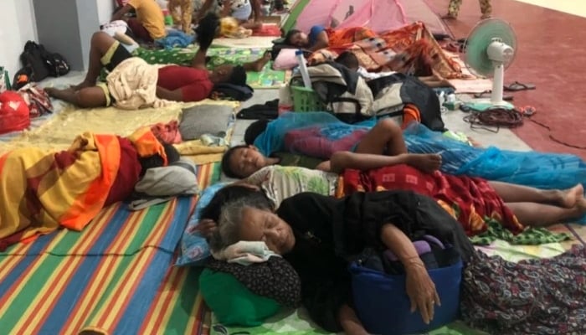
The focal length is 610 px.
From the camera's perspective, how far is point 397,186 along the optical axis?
2352mm

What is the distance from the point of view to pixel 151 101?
4117mm

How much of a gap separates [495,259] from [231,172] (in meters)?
1.33

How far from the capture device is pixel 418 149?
2719 mm

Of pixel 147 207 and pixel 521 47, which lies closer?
pixel 147 207

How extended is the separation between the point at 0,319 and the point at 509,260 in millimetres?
1777

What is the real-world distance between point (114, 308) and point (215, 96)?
247 centimetres

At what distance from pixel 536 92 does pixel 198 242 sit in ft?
10.1

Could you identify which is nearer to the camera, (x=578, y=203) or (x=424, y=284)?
(x=424, y=284)

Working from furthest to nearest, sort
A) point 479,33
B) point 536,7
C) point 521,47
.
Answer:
point 536,7 > point 521,47 > point 479,33

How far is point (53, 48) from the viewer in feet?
17.0

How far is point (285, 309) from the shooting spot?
203cm

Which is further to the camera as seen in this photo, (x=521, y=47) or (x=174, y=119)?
(x=521, y=47)

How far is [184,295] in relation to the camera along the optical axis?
2154 mm

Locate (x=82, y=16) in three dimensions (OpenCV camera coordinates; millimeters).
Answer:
(-1766, -1267, 5148)

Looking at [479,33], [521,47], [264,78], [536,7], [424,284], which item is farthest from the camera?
[536,7]

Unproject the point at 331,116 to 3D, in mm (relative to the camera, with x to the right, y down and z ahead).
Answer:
(192, -255, 3094)

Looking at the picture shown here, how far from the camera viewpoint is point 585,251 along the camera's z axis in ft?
6.93

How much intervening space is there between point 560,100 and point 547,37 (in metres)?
2.34

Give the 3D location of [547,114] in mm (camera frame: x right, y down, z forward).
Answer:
(1638, -342, 3945)

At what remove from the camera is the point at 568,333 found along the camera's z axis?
5.99ft

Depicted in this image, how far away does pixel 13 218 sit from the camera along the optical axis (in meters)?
2.52

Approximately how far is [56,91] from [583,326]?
357 cm
